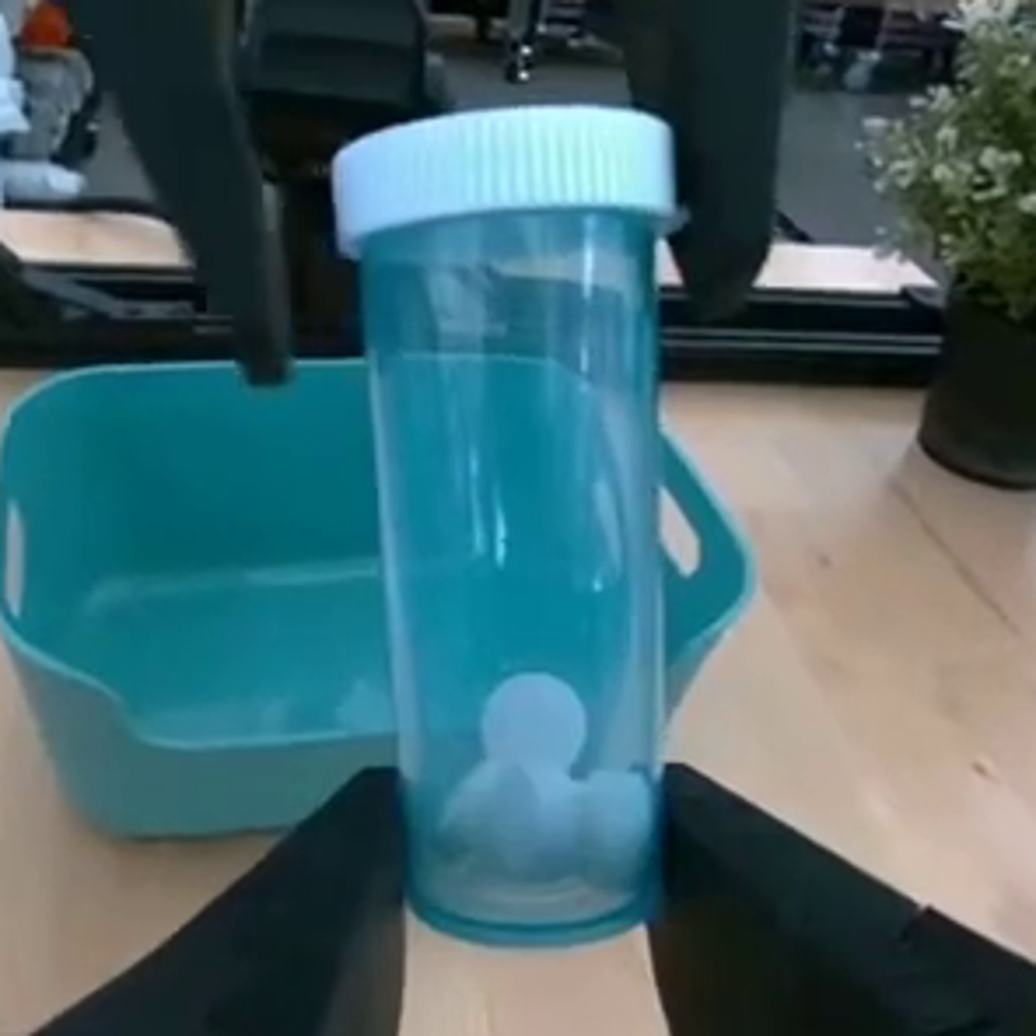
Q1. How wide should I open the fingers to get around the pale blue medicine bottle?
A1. 0.9 in

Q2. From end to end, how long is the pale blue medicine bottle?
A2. 2.6 in

